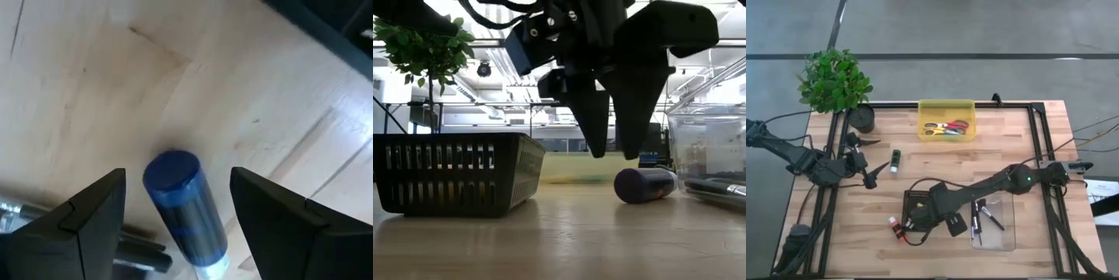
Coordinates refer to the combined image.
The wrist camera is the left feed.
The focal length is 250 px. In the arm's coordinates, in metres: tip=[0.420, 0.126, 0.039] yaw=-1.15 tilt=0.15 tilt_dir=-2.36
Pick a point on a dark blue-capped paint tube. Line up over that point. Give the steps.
Dark blue-capped paint tube: pixel (185, 204)
Spot straight below the gripper: (174, 134)
Error right in the image ≈ 0.002 m
Error up in the image ≈ -0.024 m
Image right, in the arm's axes = (cos(yaw), sin(yaw)) = (cos(-1.15), sin(-1.15)) = (0.408, -0.913)
Image up, in the arm's axes = (-sin(yaw), cos(yaw)) = (0.913, 0.408)
Move = error right × image right + error up × image up = 0.002 × (0.408, -0.913) + (-0.024) × (0.913, 0.408) = (-0.021, -0.012) m
Target = tip + move = (0.420, 0.126) + (-0.021, -0.012) = (0.399, 0.114) m
Length of the move = √((-0.021)² + (-0.012)²) = 0.024 m
Lined up before the move (within 0.02 m)? 0.024 ≥ 0.02, so no
